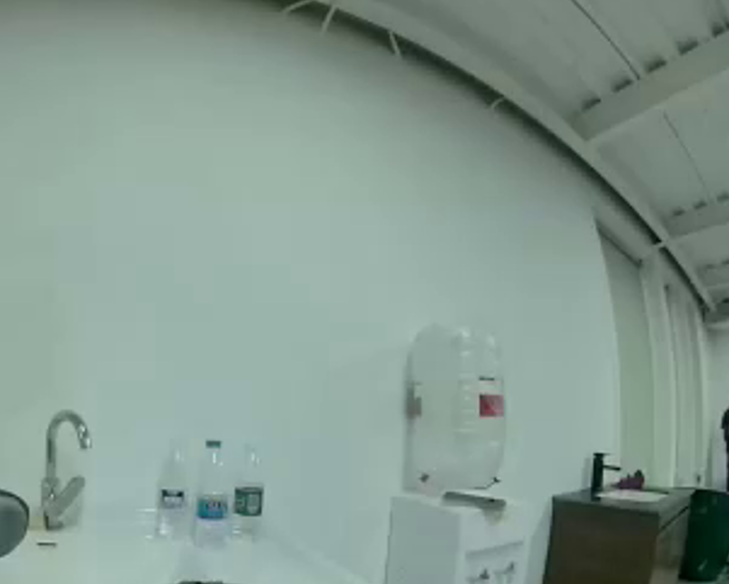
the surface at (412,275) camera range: 1341 mm.
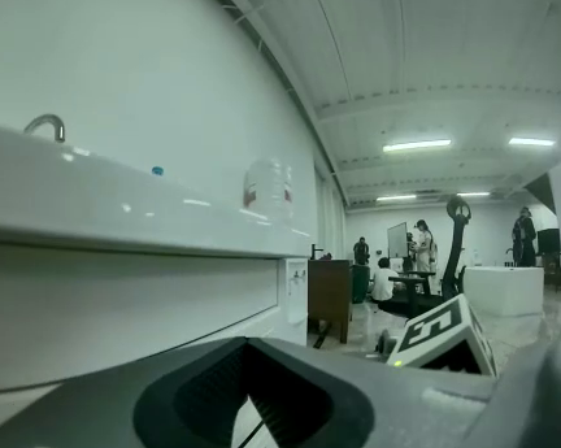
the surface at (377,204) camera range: 5027 mm.
